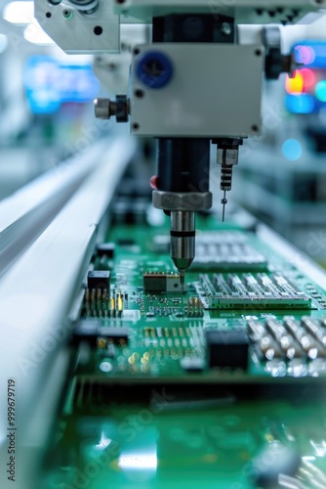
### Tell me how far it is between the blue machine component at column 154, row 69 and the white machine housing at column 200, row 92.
0.028 metres.

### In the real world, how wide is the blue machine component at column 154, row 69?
0.020 metres.

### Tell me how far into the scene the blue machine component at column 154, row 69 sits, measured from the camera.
0.519 metres.

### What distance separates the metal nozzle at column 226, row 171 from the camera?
0.589 metres.

